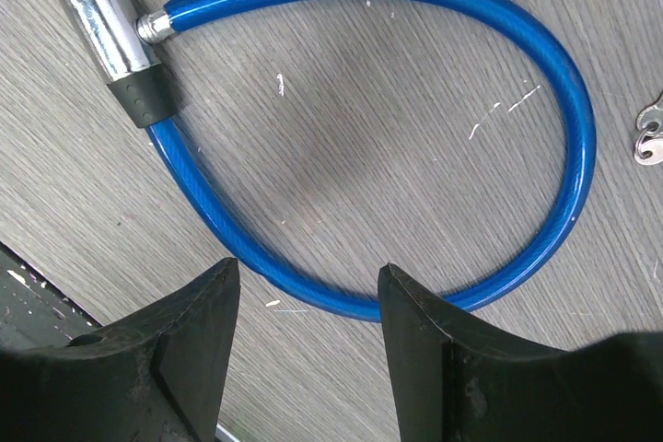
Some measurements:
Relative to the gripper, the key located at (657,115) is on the right.
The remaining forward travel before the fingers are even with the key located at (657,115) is 7.9 cm.
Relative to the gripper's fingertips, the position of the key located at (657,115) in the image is higher.
